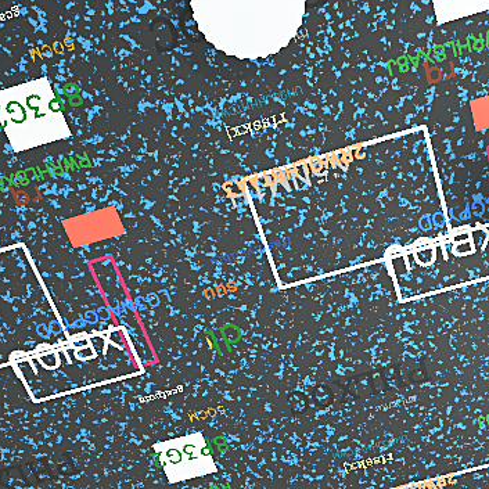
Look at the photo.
**The cap at pixel (x=248, y=20) - right of the hand or not?**
no

**Aligning with the surface at (x=67, y=488). Lateral correction? Vertical correction? Roughly is fine.**
left 157 millimetres and down 286 millimetres

**How far sideways must you move the gripper to be aligned with the surface at (x=377, y=331)? Roughly is fine.**
right 48 millimetres

**Along the direction of approach, how far does the cap at pixel (x=248, y=20) lie ahead of the tips? Roughly is fine.**
roughly 280 millimetres

